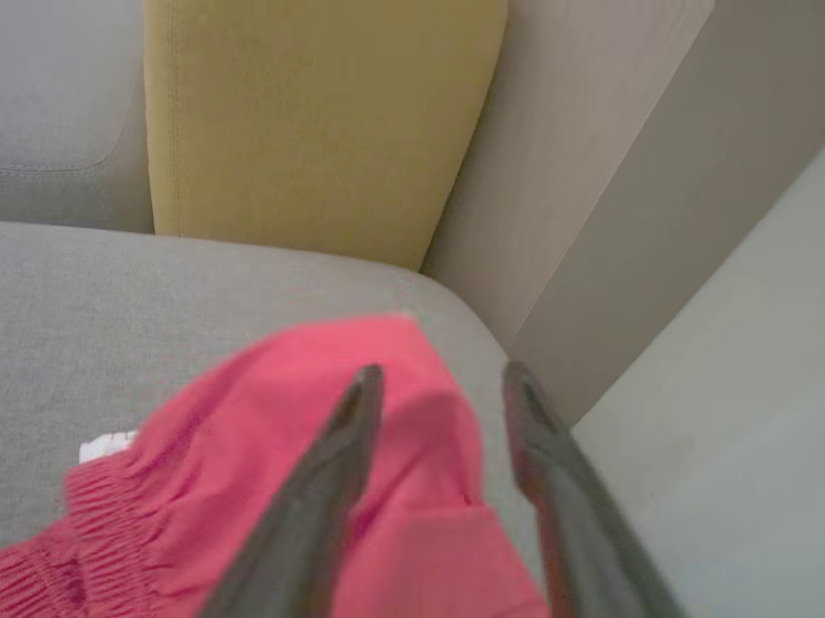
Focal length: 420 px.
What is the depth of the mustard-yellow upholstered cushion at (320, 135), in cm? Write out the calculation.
Real size ≈ 30.8 cm
Opposite edges: (148, 135), (472, 135)
Size in pixels = 472 - 148 = 324 px
Depth = focal length · real size / size in pixels = 420 · 30.8 / 324 = 39.9 cm
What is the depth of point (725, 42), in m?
0.279
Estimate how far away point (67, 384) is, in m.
0.200
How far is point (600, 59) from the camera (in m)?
0.334
